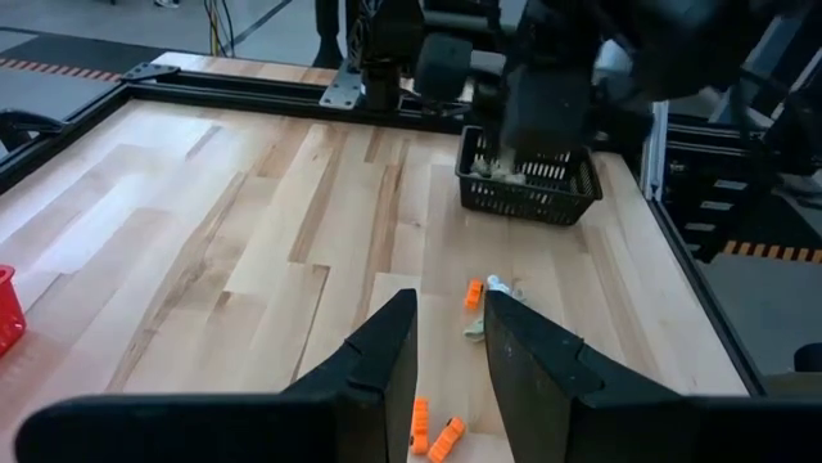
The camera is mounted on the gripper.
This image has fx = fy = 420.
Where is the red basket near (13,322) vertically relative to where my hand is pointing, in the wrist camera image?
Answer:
down: 11.0cm
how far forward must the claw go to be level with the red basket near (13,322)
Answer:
around 16.8cm
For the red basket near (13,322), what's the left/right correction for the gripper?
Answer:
left: 30.9cm
